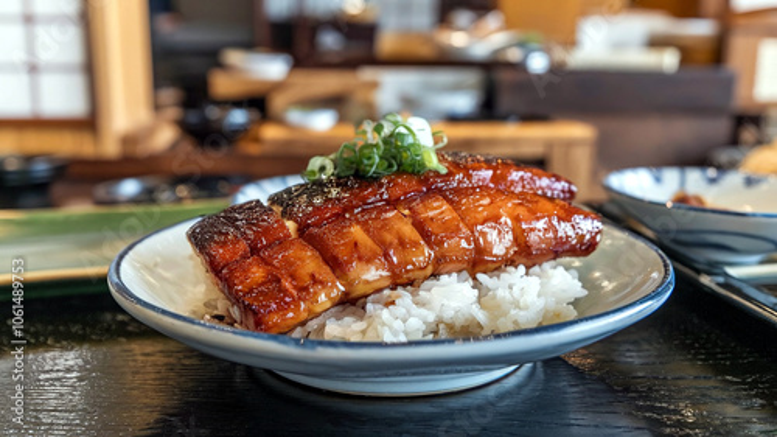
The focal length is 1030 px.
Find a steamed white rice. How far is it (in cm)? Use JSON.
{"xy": [443, 308], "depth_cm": 37.5}
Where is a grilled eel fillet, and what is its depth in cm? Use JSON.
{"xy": [378, 241], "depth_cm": 37.6}
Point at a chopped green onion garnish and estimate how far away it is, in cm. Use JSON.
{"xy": [383, 150], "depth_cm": 41.2}
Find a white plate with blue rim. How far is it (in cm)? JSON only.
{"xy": [379, 364], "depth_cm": 32.2}
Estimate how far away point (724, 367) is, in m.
0.385
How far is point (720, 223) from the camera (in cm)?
46.3
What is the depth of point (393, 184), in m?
0.403
